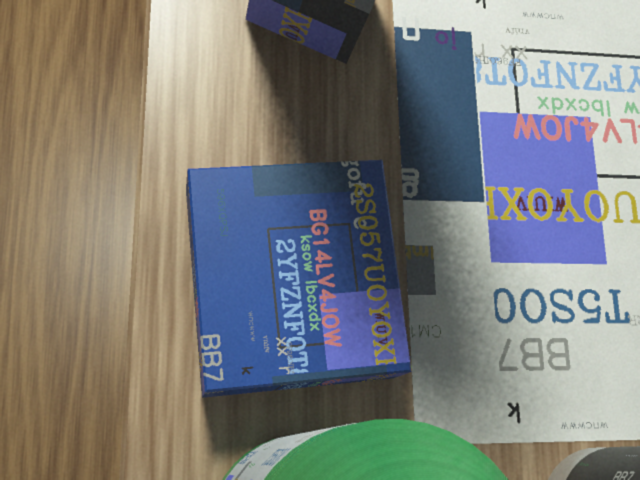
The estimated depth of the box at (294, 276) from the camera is 29.5 centimetres.
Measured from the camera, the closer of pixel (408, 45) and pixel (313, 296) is pixel (313, 296).
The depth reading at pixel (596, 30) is 37.5 centimetres.
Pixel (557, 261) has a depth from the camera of 34.3 centimetres.
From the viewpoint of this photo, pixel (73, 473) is 96.2 centimetres away.
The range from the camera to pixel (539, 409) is 32.6 centimetres.
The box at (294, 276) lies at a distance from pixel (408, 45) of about 12.3 centimetres.
